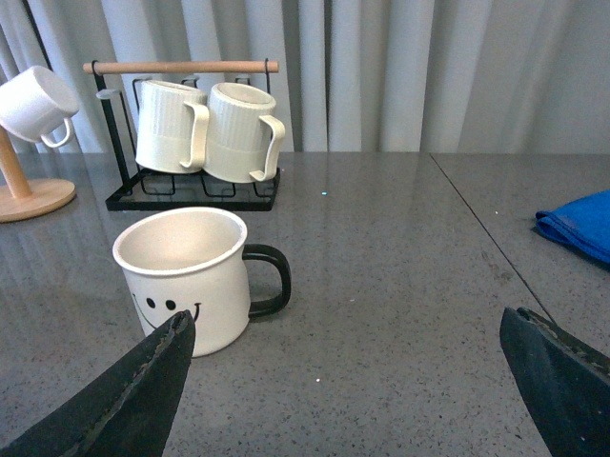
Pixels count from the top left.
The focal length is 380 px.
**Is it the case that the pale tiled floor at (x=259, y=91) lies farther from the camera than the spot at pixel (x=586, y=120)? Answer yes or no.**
I don't see any pale tiled floor in this image.

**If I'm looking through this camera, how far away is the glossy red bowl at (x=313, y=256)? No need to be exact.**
No glossy red bowl in view, so I can't say.

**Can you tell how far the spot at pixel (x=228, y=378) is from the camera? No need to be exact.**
28 cm, roughly.

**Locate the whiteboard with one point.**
This image doesn't seem to have a whiteboard in it.

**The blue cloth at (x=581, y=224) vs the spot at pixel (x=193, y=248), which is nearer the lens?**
Closer: the spot at pixel (x=193, y=248)

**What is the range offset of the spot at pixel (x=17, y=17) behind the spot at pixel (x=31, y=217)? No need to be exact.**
Close to 12 cm.

